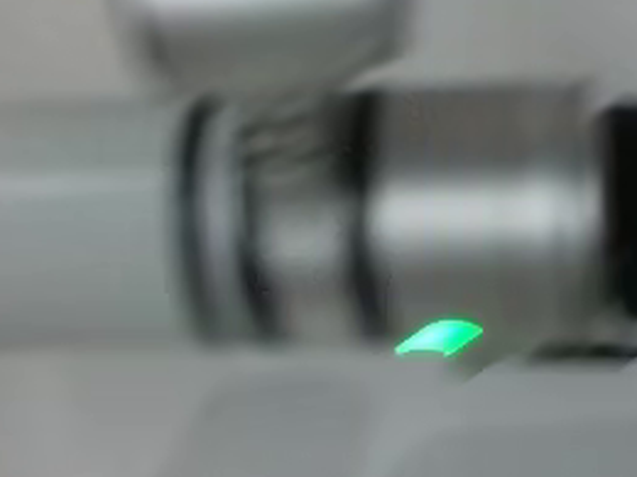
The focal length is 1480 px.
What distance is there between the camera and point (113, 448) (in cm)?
46.1

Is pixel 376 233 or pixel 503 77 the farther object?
pixel 503 77

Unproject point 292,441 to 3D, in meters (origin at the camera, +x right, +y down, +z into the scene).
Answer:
(-0.008, 0.061, 0.443)

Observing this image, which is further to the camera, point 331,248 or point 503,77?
point 503,77

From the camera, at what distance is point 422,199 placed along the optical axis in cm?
25.9

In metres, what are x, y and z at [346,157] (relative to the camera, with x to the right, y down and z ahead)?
(0.005, -0.014, 0.263)

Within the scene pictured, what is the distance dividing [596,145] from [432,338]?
0.05 metres

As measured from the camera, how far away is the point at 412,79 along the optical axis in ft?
1.76

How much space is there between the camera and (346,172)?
26.2 cm

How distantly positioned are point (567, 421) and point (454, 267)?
172mm

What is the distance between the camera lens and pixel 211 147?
267 millimetres

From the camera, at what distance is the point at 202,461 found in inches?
17.63

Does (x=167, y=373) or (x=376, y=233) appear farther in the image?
(x=167, y=373)

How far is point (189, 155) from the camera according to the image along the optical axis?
0.877 feet

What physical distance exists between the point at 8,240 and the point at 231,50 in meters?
0.09

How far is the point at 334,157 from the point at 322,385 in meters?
0.20

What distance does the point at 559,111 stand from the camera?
0.26 metres

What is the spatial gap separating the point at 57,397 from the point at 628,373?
0.600 ft

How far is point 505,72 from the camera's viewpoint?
52.2cm

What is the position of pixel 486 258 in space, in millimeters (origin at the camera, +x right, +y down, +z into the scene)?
(29, 3, 259)

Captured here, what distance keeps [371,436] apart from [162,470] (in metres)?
0.07
